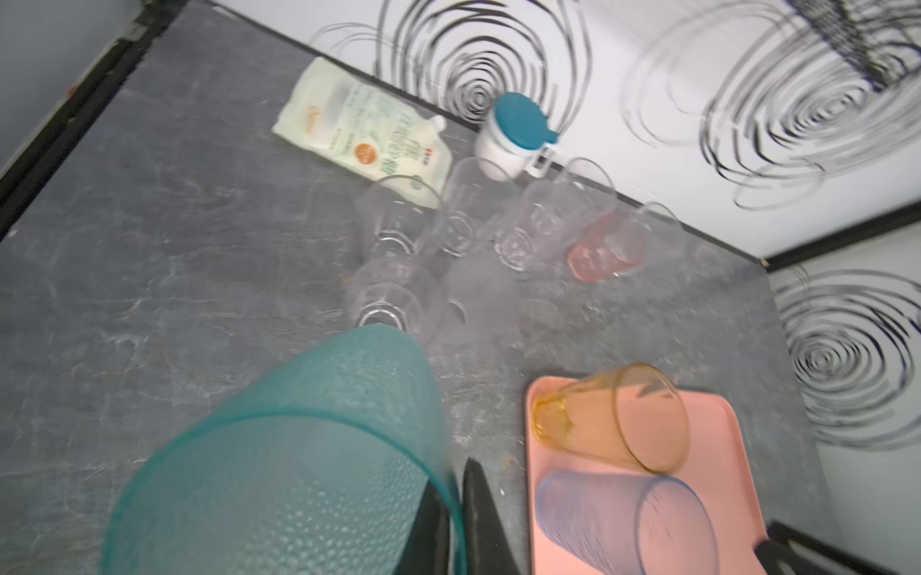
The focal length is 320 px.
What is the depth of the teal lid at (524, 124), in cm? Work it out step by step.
Physical span ≈ 8.3 cm
Opposite edges: (503, 94), (540, 147)
Apparent span = sqrt((540 - 503)^2 + (147 - 94)^2) = 65 px
Distance from the camera = focal length * physical span / apparent span = 320 * 8.3 / 65 = 40.9 cm
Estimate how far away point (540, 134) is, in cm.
43.7
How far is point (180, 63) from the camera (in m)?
0.363
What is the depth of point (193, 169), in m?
0.333
